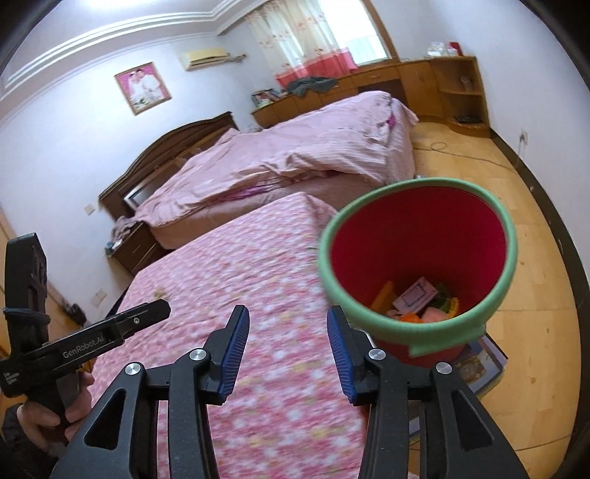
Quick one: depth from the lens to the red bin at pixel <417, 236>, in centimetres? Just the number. 34.1
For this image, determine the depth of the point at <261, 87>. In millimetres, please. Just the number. 3031
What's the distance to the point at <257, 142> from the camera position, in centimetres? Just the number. 177.9
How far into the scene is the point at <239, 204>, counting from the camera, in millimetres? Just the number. 1000
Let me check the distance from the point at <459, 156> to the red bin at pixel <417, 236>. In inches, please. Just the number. 64.4
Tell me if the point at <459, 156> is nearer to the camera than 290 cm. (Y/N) Y
